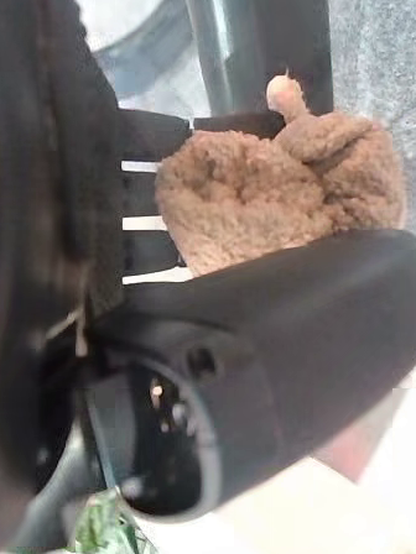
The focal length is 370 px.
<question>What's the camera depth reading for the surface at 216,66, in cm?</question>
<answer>18.6</answer>
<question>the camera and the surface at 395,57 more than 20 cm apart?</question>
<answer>yep</answer>
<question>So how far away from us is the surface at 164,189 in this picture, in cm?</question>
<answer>9.0</answer>
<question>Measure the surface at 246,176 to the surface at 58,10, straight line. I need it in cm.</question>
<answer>5.3</answer>
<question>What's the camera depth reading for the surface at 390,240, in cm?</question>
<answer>9.1</answer>
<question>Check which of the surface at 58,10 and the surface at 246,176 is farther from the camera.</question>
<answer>surface at 246,176</answer>
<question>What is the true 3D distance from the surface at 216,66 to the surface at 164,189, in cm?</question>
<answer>13.2</answer>
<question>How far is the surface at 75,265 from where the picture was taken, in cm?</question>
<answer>5.9</answer>
